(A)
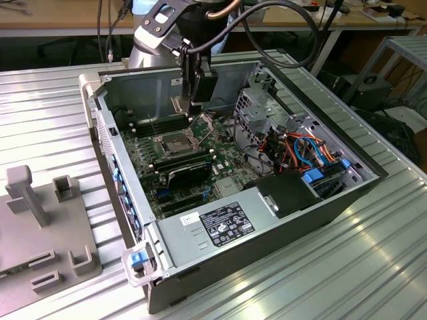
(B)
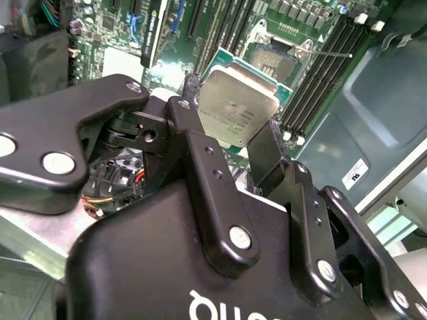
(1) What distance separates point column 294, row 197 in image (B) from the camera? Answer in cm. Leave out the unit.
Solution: 10.5
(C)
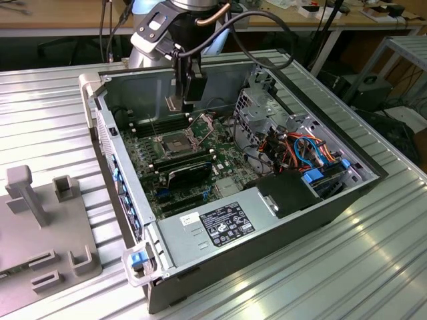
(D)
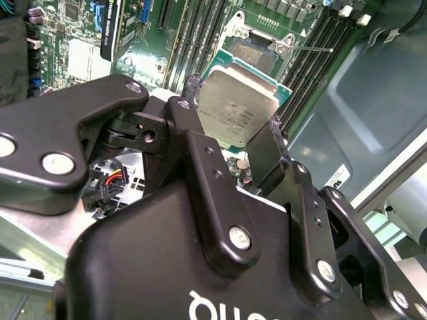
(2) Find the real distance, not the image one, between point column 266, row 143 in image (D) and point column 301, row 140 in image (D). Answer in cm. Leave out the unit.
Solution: 18.4
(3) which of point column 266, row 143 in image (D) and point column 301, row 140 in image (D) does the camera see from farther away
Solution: point column 301, row 140 in image (D)
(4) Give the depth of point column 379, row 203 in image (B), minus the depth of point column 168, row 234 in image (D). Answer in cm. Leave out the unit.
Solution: 15.3
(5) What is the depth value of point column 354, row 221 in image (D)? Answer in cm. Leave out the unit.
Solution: 11.3
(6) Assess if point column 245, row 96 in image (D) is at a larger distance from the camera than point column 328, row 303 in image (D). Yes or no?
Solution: yes
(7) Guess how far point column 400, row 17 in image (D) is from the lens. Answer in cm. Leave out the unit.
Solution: 21.8
